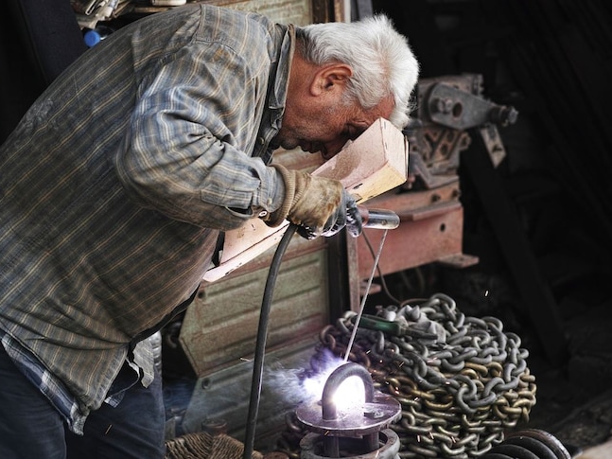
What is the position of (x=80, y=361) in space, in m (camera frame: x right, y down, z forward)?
(-0.59, 0.35, 2.44)

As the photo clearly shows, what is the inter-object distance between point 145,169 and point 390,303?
15.6 ft

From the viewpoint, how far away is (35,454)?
2.40 metres

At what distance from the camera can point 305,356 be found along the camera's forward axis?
15.0 feet

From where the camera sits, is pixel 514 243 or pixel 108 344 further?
pixel 514 243

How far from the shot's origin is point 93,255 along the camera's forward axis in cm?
231

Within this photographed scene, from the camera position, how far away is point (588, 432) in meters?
5.80

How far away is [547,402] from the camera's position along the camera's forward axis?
6.57 metres

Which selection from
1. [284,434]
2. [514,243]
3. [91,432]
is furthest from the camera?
[514,243]

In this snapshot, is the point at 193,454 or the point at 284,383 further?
the point at 284,383

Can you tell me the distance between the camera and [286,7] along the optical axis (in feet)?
13.8

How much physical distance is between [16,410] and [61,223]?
0.51 m

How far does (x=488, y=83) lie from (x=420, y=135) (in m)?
2.72

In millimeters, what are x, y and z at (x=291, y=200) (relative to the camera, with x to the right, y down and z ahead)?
(-33, -69, 2174)

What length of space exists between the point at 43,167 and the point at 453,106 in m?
3.06

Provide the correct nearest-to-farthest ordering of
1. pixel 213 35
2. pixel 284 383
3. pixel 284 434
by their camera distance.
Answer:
pixel 213 35
pixel 284 434
pixel 284 383

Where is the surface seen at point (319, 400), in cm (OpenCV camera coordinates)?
(4, 57, 308)

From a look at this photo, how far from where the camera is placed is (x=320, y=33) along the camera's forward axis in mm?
2375

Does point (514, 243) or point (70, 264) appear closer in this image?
point (70, 264)

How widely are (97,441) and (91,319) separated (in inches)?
19.0

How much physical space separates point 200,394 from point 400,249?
1367 mm

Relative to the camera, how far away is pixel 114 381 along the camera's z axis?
2.67m

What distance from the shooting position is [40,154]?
89.5 inches
